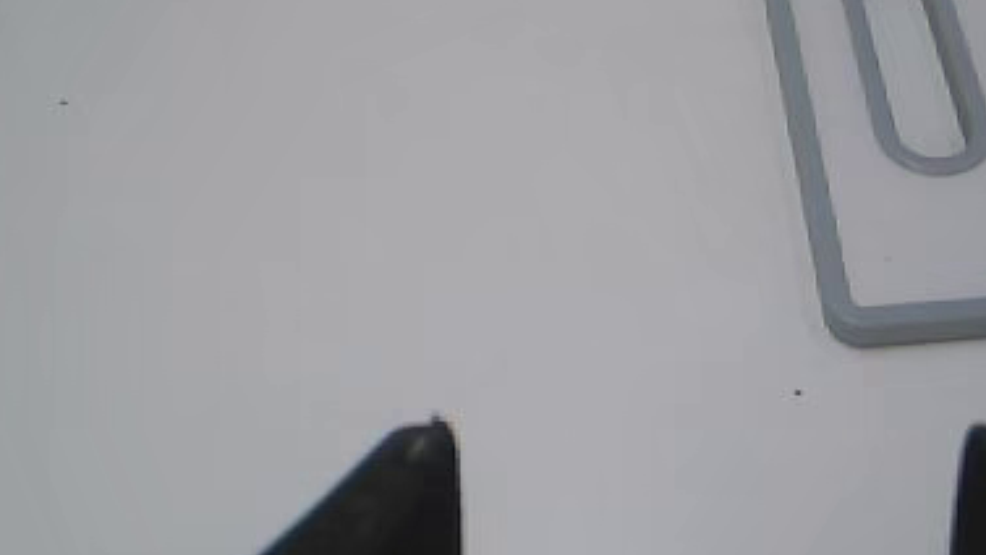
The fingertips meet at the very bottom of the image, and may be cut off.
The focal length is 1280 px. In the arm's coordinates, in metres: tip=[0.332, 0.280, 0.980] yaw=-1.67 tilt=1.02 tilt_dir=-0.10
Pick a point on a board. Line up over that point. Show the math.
Board: at (812, 116)
Where the gripper would land: below the image
Gap right in the image ≈ 0.041 m
Gap up in the image ≈ 0.241 m
Image right, in the arm's axes = (cos(yaw), sin(yaw)) = (cos(-1.67), sin(-1.67)) = (-0.099, -0.995)
Image up, in the arm's axes = (-sin(yaw), cos(yaw)) = (0.995, -0.099)
Move = gap right × image right + gap up × image up = 0.041 × (-0.099, -0.995) + 0.241 × (0.995, -0.099) = (0.236, -0.065) m
New position = tip + move = (0.332, 0.280) + (0.236, -0.065) = (0.568, 0.215) m
Distance to move = √(0.236² + (-0.065)²) = 0.245 m
Lined up to begin with (within 0.02 m)? 0.245 ≥ 0.02, so no
